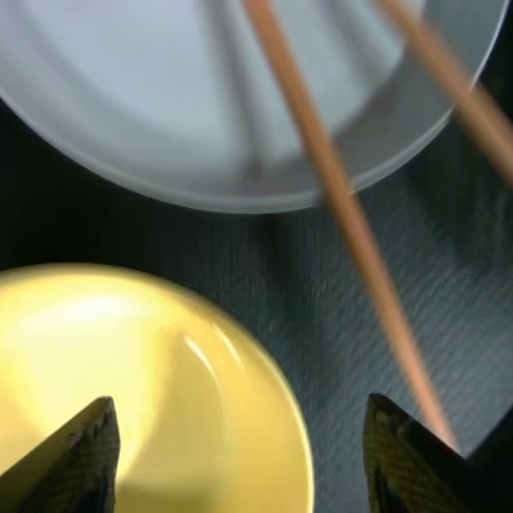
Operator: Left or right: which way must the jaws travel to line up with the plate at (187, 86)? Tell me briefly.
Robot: My answer: left.
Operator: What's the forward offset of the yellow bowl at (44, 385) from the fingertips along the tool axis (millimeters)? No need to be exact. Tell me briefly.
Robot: 50 millimetres or so.
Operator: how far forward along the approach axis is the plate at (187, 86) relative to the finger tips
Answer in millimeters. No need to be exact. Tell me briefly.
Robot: Roughly 98 millimetres.
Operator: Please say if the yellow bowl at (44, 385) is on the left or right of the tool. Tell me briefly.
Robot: Left, no doubt.
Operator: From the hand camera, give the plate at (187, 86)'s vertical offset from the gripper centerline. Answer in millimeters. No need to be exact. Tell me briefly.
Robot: Shift 55 millimetres up to line up.
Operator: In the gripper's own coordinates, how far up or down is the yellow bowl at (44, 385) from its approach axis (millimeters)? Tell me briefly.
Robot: Move the gripper 35 millimetres down.
